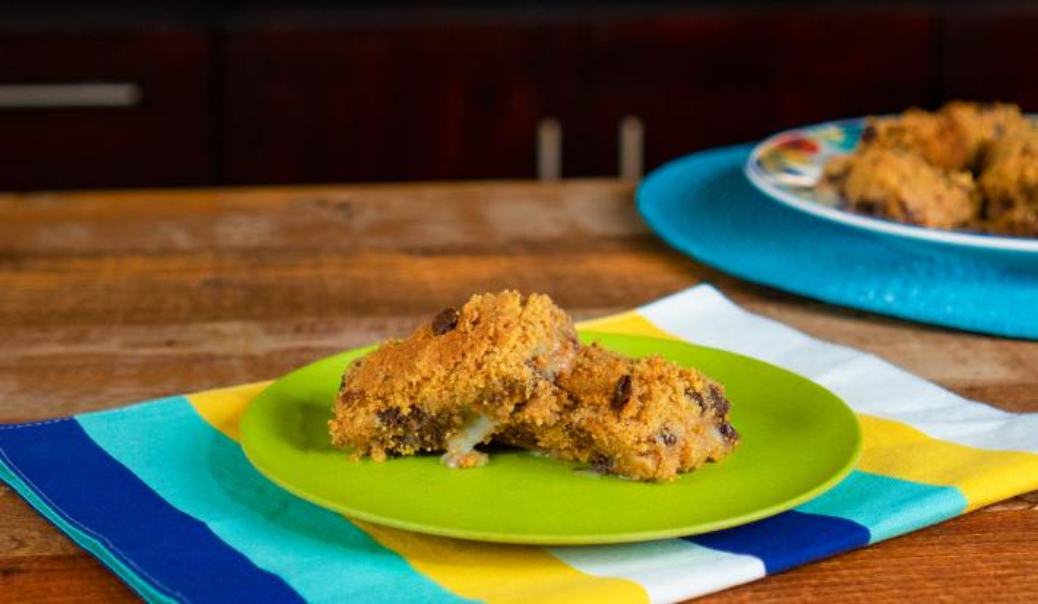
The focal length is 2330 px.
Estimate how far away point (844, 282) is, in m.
1.04
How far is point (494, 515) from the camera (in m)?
0.72
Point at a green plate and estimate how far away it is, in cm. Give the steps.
Location: (566, 492)
Edges: (259, 470), (855, 457)
Size in pixels = sqrt((855 - 259)^2 + (470 - 457)^2) = 596 px
Physical size ≈ 19.2 cm
Depth = focal length * physical size / size in pixels = 2330 * 19.2 / 596 = 75.1 cm
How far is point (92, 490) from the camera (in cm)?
78.2
